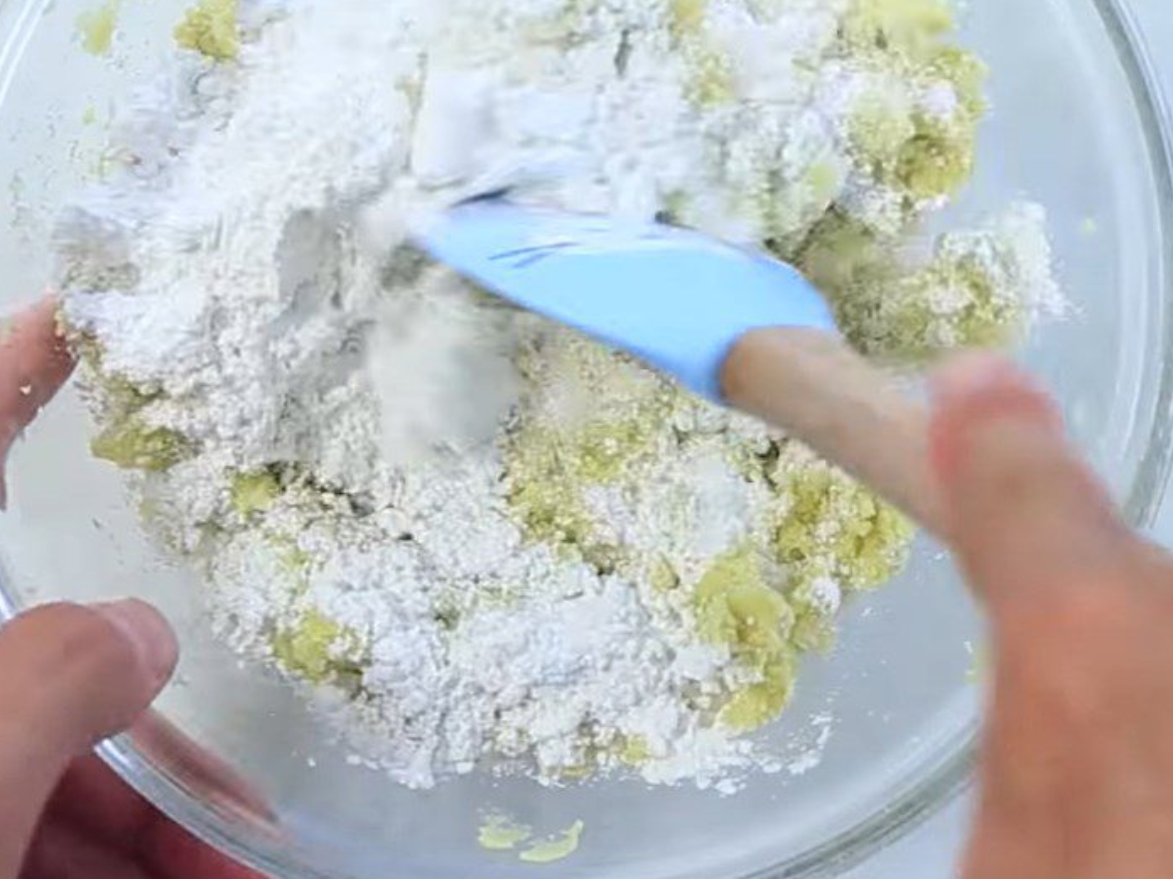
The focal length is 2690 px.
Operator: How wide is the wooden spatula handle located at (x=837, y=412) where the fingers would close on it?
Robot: 1.7 cm
